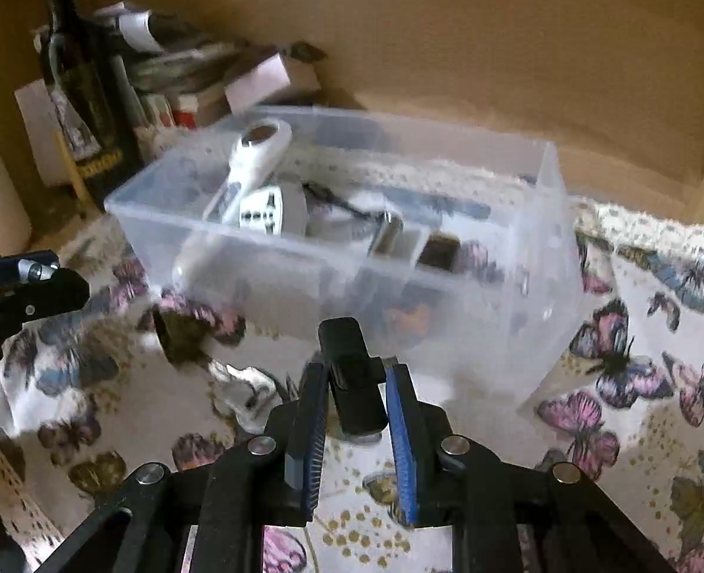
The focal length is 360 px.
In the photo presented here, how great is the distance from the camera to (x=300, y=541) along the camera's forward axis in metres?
0.13

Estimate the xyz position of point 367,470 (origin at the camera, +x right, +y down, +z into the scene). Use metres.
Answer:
(0.007, 0.083, 0.151)

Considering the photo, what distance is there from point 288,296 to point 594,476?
18.1 cm

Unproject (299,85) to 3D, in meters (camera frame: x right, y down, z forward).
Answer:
(-0.051, -0.193, 0.311)

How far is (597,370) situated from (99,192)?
1.494 ft

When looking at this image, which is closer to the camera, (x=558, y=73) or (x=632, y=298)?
(x=632, y=298)

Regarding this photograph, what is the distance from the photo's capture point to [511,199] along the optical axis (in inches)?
11.22

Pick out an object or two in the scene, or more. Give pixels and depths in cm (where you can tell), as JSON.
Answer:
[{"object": "dark wine bottle", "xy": [86, 97], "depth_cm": 23.9}, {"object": "white adapter", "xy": [263, 209], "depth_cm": 22.8}, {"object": "bin", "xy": [547, 274]}]

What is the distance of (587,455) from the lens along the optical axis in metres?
0.14

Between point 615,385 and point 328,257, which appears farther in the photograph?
point 615,385

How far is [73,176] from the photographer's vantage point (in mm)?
333

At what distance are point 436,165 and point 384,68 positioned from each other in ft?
0.40

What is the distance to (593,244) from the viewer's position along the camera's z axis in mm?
248

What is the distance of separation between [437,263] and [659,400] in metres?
0.17

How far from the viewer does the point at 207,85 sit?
299 mm

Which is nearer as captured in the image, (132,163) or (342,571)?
(342,571)

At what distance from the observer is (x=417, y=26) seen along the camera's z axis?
278 mm

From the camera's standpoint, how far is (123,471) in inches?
5.70
